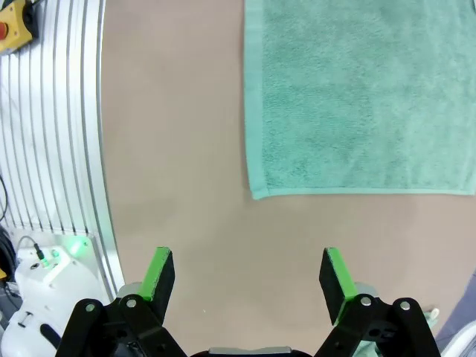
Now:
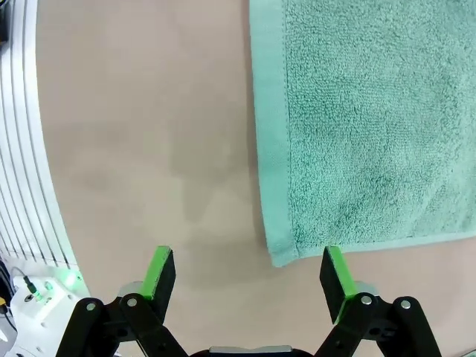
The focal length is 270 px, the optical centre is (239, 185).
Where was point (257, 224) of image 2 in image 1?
[243, 171]
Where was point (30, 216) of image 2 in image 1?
[45, 189]
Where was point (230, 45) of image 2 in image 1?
[233, 66]
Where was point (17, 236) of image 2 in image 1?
[27, 211]
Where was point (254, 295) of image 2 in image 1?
[239, 225]
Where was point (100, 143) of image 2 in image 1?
[147, 117]
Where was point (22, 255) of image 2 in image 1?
[29, 227]
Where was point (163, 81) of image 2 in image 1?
[192, 83]
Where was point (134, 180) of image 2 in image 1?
[168, 142]
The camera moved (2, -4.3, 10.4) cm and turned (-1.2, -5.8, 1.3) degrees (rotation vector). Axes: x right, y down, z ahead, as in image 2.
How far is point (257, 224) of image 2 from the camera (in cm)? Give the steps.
Match in image 1: (243, 171)
Lens distortion: small
With the camera's turn undone = (243, 171) rotated by (1.2, 5.8, -1.3) degrees = (270, 165)
Shift in y = 165 − 224 = -59 px
Pixels from centre = 165 − 185 = -20 px
Depth = (focal length × move down − pixels from centre × move ahead) / shift = (270 × (-4.3) − (-20) × 10.4) / (-59) = (-1161 − (-208)) / (-59) = -953 / (-59) = 16.2 cm
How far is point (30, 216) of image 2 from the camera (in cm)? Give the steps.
Match in image 1: (45, 189)
Lens distortion: too large to triangulate
Depth ≈ 34.5 cm
